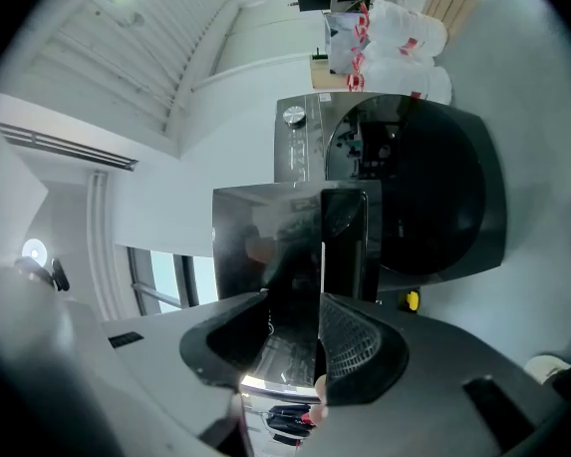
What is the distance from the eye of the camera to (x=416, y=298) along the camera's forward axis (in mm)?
765

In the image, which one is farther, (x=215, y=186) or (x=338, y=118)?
(x=215, y=186)

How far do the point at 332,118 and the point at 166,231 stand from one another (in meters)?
2.121

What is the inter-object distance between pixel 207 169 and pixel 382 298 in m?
1.955

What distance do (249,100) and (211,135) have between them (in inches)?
22.96

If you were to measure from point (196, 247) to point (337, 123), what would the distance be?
1733 millimetres

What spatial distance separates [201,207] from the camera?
4.980 ft

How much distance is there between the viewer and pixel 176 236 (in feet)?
5.321

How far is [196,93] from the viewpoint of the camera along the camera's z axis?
152.2 cm

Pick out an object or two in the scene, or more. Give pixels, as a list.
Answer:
- round door [434,199]
- glossy panel [297,239]

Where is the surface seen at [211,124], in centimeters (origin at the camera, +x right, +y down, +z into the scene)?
(-88.5, -120.8, 146.5)

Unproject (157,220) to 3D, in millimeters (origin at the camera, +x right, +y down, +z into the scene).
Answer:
(-1698, -94, 1691)

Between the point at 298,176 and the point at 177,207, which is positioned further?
the point at 177,207

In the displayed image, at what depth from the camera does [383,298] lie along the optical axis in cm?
83.5

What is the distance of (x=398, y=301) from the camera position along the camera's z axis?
2.703 ft

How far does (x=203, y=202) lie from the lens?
1509mm

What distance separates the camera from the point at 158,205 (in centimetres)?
167.6

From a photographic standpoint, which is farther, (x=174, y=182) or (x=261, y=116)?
(x=174, y=182)
